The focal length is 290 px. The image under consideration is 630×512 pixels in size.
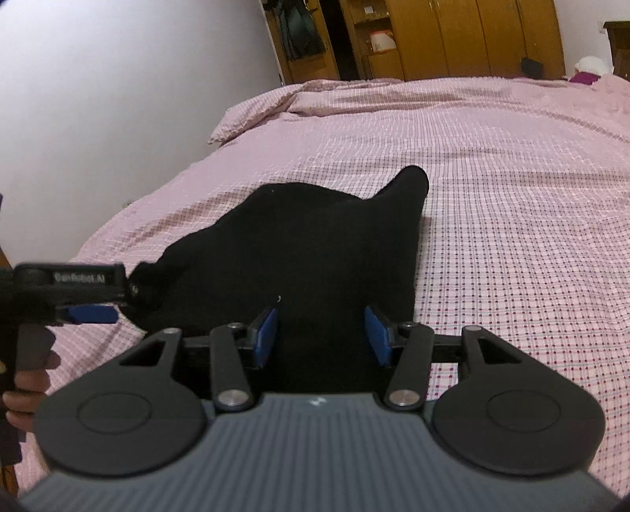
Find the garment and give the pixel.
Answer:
[299, 244]

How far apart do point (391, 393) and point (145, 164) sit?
205.8 centimetres

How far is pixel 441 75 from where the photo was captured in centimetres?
229.5

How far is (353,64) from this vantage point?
9.670 feet

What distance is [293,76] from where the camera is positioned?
3221 mm

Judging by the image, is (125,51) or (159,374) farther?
(125,51)

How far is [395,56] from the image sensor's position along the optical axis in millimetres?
2400

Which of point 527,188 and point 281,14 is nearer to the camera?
point 527,188

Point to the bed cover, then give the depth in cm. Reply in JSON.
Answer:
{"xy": [512, 197], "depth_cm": 27.7}

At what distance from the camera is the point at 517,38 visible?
1769 mm

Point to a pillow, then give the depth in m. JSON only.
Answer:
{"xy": [256, 118], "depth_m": 1.022}

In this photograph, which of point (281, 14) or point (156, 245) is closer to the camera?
point (156, 245)

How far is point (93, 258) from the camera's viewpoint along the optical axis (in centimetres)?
43.6

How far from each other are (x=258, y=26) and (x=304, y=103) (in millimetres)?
2856

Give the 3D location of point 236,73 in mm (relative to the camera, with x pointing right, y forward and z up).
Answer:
(-835, 2491, 1727)

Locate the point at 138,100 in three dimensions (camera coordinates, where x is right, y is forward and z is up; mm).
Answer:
(-1218, 1513, 979)

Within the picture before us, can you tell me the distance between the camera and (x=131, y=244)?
1.403 ft

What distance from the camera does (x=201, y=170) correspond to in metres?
0.73

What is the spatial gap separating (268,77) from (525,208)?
3503 mm

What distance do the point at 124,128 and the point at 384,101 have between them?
1.60m
